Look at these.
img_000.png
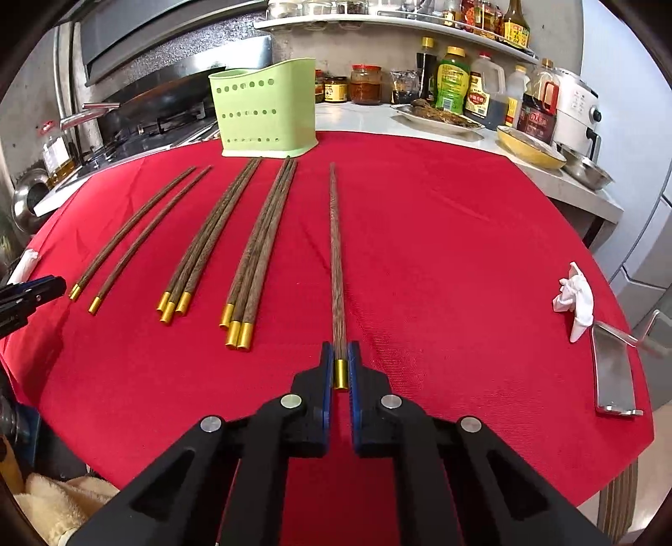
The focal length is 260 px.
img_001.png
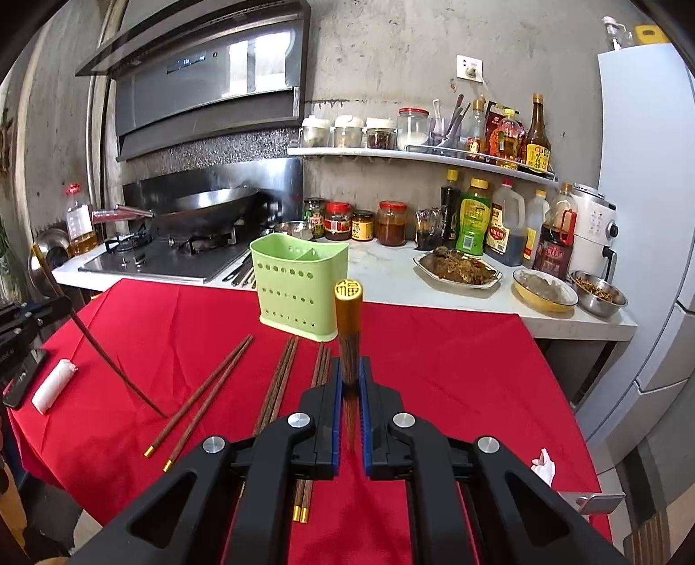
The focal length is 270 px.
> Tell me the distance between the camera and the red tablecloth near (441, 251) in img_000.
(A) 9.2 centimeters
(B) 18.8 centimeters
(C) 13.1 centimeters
(B) 18.8 centimeters
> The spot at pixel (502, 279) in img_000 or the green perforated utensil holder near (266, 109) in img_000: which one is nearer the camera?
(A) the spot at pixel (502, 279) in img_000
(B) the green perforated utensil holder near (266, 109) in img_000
(A) the spot at pixel (502, 279) in img_000
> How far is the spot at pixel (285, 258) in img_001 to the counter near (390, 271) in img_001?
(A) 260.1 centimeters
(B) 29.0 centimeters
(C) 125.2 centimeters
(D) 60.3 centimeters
(B) 29.0 centimeters
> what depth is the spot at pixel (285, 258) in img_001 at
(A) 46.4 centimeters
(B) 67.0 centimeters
(A) 46.4 centimeters
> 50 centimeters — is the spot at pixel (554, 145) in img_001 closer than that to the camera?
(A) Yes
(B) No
(B) No
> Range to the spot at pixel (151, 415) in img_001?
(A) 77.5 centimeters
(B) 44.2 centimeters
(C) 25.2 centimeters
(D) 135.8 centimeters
(C) 25.2 centimeters
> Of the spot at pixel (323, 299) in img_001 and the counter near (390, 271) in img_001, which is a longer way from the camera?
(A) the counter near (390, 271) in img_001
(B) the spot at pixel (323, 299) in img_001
(A) the counter near (390, 271) in img_001
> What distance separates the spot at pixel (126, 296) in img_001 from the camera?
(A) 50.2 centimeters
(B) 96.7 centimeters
(A) 50.2 centimeters
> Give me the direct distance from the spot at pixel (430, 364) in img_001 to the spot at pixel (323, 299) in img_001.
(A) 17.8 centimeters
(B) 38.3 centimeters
(A) 17.8 centimeters
